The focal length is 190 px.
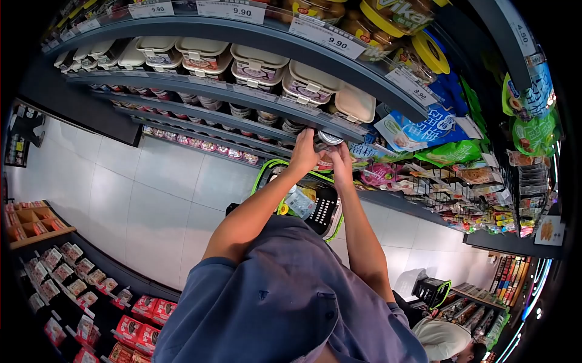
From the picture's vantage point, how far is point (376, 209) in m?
1.617

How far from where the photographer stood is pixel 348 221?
0.449 m

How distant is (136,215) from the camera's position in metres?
1.123

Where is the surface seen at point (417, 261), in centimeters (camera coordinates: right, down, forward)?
(167.6, 104.0, 184.3)

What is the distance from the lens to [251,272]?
0.830ft

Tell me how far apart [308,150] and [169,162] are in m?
1.259

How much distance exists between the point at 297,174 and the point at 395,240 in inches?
70.00

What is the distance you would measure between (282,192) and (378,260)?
0.937 ft

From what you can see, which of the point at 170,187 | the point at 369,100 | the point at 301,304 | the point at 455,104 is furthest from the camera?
the point at 170,187

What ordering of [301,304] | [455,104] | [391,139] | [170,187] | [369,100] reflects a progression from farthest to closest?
[170,187]
[391,139]
[369,100]
[455,104]
[301,304]

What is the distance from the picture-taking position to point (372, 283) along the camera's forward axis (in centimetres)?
35.0

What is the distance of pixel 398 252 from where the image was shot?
1.701 metres

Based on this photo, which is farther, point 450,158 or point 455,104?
point 450,158

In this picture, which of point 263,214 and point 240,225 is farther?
point 263,214

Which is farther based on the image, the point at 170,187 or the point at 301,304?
the point at 170,187

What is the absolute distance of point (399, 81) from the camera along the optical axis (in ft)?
0.716

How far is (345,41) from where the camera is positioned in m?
0.182

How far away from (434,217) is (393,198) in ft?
3.182

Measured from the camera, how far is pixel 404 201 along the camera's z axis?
1.581 metres

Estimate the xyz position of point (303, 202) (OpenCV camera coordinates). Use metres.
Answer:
(0.110, 0.155, 1.384)

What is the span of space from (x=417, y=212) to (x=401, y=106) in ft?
6.350

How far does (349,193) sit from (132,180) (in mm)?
1565

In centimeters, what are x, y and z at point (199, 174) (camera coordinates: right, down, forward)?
(-68.3, -5.6, 131.0)
